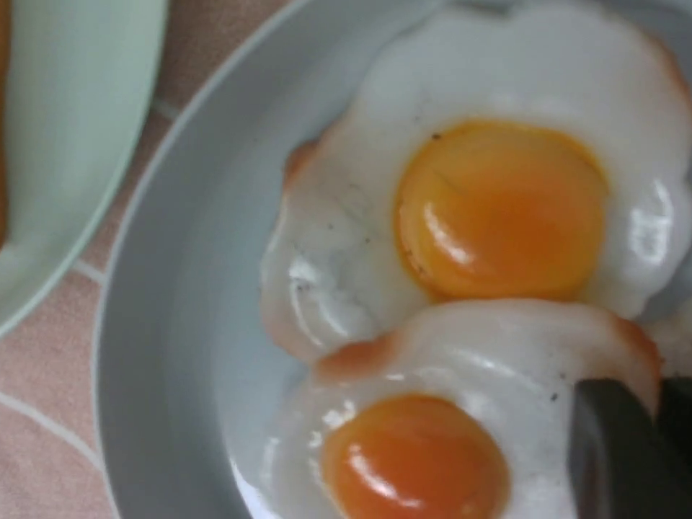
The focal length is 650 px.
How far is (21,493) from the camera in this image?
0.16m

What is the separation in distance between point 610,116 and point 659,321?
0.04 meters

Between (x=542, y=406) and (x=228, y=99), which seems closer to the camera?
(x=542, y=406)

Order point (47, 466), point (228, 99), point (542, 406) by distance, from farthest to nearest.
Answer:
point (47, 466) → point (228, 99) → point (542, 406)

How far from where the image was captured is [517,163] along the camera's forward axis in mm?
100

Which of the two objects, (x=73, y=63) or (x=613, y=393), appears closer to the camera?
(x=613, y=393)

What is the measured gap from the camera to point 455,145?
4.06 inches

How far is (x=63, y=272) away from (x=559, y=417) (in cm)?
9.3

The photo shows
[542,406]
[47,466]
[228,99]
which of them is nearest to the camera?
[542,406]

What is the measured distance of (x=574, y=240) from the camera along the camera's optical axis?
100 millimetres

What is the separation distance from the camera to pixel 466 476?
0.326 feet

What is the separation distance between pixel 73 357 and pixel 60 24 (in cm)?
7.1

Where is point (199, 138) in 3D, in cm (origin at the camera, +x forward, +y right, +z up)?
(12.5, -2.7, 2.3)

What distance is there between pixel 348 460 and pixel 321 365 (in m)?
0.02

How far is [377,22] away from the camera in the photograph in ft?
0.36

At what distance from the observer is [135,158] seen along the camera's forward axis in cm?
13.7

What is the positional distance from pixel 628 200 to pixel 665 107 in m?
0.01

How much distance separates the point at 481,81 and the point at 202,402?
8.8 cm

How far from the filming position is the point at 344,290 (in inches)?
4.27

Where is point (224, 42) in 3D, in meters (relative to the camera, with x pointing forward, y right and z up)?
(0.128, -0.023, 0.042)

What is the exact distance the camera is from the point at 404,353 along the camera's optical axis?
102 mm

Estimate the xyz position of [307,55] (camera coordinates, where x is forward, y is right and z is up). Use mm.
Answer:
(118, -7, 36)
